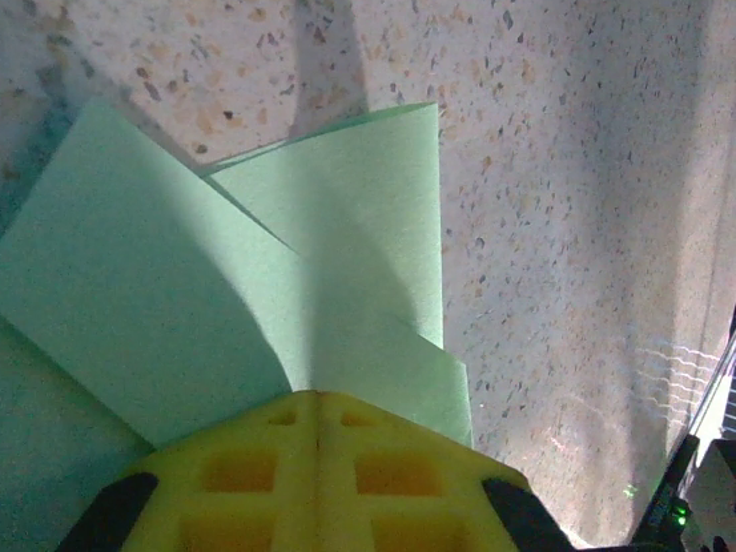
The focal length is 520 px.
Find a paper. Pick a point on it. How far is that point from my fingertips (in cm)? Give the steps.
Where the fingertips would meet: pixel (317, 422), depth ~ 9.3 cm
Paper: pixel (157, 293), depth ~ 6.6 cm
Ahead = object depth - fingertip depth = 6.6 - 9.3 = -2.7 cm
Right of the fingertips ~ -2.1 cm
Down from the fingertips ~ -2.6 cm
Total distance = sqrt(ahead**2 + right**2 + down**2) = sqrt((-2.7)**2 + (-2.1)**2 + (-2.6)**2) = 4.3 cm
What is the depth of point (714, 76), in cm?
26.9
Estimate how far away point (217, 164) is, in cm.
7.2
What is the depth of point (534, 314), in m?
0.16
